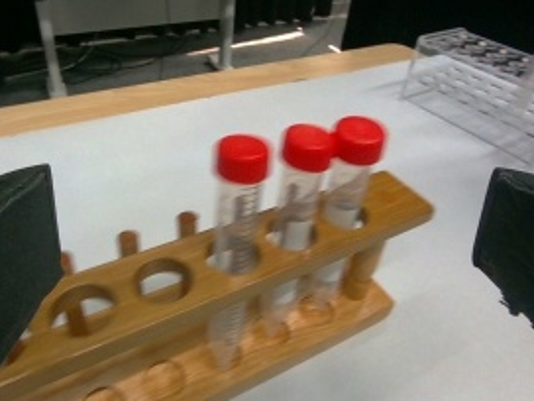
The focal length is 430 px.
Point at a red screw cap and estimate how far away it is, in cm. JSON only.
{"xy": [360, 134], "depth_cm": 16.6}
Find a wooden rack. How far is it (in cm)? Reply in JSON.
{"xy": [103, 356], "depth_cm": 14.4}
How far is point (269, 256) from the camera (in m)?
0.175
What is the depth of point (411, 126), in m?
0.442
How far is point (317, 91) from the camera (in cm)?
49.5
